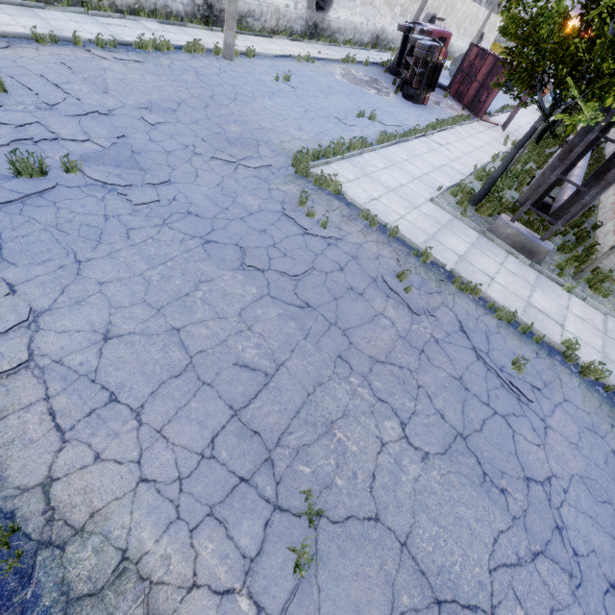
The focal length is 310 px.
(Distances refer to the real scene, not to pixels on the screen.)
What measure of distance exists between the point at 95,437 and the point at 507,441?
6.00 meters

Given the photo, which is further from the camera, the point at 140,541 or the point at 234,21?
the point at 234,21

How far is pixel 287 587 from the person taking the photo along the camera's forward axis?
315 cm

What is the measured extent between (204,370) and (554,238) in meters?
13.1

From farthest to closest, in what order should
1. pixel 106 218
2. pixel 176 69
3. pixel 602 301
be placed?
pixel 176 69, pixel 602 301, pixel 106 218

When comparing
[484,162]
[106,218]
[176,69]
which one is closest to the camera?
[106,218]

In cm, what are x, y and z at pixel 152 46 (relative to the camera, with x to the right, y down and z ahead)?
(-597, -1004, 1183)

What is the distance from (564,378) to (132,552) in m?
8.03

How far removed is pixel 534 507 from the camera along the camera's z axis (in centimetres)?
450

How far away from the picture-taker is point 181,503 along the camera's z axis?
3373mm

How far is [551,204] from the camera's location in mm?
12094

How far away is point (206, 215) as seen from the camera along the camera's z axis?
655 centimetres

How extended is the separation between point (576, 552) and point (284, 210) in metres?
7.78

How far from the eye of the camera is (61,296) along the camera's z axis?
4492 millimetres

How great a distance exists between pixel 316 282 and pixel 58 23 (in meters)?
13.9

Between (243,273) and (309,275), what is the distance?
1.35 metres

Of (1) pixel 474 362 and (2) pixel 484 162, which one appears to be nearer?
(1) pixel 474 362

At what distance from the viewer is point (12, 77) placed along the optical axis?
7789 millimetres

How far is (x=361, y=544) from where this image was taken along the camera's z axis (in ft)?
11.8

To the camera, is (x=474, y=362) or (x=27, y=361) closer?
(x=27, y=361)

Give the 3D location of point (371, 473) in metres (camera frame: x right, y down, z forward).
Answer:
(0.86, 2.24, 4.15)

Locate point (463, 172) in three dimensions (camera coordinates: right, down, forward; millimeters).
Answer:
(6586, -5694, 12969)

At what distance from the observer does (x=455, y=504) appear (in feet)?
13.8
